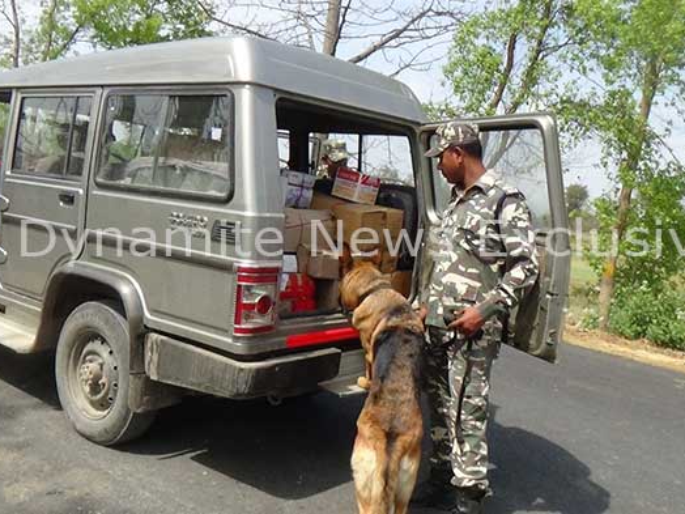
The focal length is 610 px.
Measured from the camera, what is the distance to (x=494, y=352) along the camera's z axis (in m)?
3.07

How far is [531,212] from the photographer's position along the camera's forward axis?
10.8 feet

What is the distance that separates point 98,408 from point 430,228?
232 cm

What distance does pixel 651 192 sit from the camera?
8.31 metres

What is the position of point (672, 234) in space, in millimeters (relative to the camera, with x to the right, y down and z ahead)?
(4722, -317, 8632)

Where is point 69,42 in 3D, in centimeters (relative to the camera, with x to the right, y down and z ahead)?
(-638, -502, 1448)

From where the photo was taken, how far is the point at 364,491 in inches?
105

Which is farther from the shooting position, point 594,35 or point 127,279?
point 594,35

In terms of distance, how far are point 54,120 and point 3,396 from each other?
6.35 feet

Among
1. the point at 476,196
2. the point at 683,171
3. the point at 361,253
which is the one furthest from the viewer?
the point at 683,171

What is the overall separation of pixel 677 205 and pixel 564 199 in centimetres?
628

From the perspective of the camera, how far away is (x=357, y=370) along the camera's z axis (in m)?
3.51

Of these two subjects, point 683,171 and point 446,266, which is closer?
point 446,266

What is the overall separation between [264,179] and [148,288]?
950 millimetres

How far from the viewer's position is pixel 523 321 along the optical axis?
10.5ft

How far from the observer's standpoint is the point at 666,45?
8.01 meters

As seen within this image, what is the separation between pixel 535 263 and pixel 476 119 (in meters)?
1.06

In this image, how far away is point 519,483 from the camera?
3.63m

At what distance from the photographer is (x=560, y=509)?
11.0 feet

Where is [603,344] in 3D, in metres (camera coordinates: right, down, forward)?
(3.50, 1.18, 8.13)

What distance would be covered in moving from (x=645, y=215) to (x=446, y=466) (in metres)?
6.74

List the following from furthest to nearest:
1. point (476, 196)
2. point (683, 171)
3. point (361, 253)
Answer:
point (683, 171), point (361, 253), point (476, 196)
